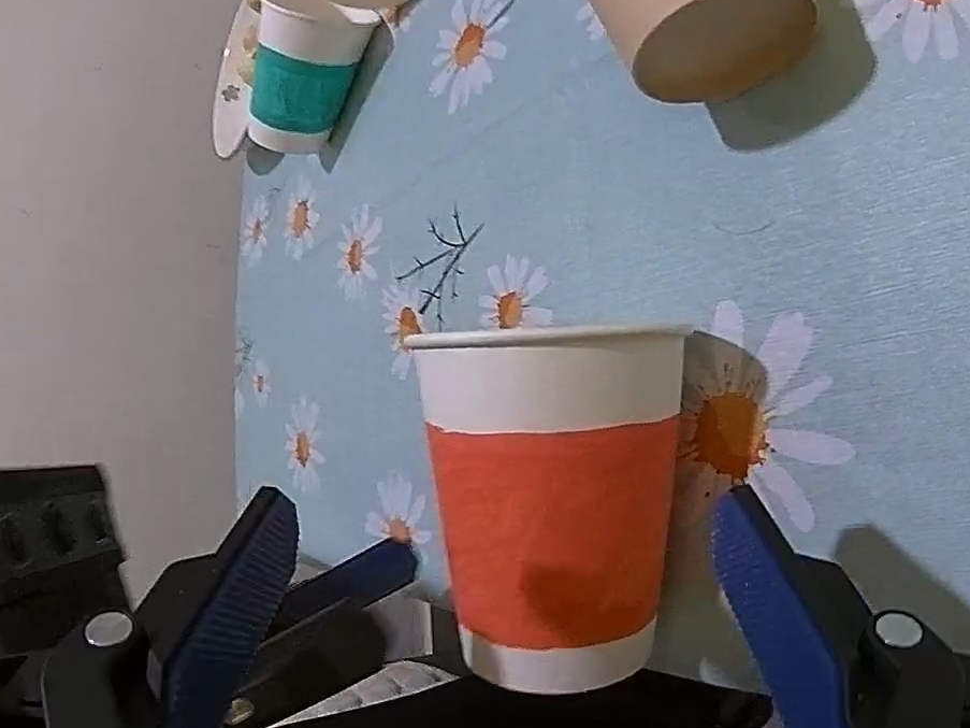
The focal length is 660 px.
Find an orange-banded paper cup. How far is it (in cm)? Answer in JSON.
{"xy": [551, 429], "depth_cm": 13.8}
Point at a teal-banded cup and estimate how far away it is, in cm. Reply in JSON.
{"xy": [313, 45], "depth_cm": 33.6}
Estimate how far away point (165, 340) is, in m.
0.751
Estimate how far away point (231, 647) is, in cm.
8.3
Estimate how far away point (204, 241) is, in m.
0.799
